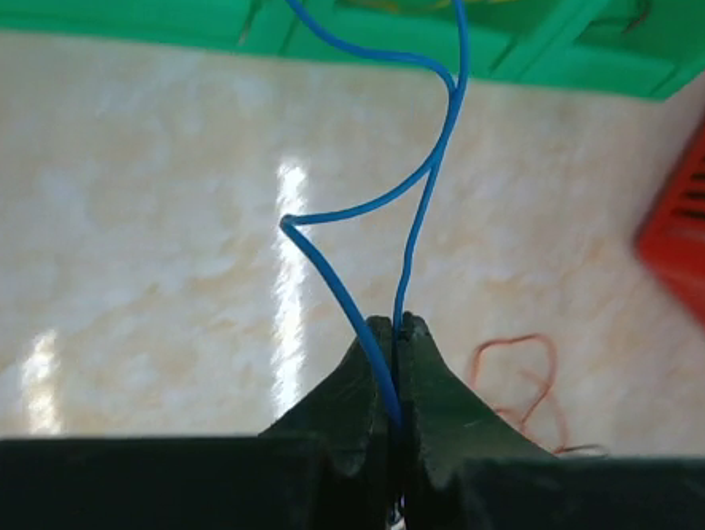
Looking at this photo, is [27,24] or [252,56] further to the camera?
[252,56]

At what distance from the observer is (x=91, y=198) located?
0.257m

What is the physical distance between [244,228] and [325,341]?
0.073 metres

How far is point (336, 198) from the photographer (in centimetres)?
30.6

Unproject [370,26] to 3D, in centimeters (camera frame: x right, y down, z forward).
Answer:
(0.7, -9.6, 24.7)

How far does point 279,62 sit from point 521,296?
0.200 meters

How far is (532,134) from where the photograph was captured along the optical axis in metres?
0.353

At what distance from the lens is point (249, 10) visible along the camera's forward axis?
22.5 cm

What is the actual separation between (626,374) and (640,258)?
8.7 cm

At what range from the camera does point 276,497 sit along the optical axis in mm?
33

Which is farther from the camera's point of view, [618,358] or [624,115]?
[618,358]

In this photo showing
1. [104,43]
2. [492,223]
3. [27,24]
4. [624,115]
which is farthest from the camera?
[624,115]

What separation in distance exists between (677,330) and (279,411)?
0.316 metres

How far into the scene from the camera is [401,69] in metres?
0.307

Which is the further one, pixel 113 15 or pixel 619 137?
pixel 619 137

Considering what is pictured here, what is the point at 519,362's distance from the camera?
386mm

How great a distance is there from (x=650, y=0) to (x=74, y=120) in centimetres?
31.4

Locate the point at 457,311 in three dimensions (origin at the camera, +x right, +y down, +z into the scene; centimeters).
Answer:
(6.1, 2.6, 35.5)

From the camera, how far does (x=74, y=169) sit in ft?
0.825

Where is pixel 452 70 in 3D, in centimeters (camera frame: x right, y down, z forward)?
(4.7, -9.2, 28.9)

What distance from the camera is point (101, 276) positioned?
265 millimetres

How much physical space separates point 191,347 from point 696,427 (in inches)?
16.68

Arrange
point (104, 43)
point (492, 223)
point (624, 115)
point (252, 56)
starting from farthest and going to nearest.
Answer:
point (624, 115) > point (492, 223) > point (252, 56) > point (104, 43)
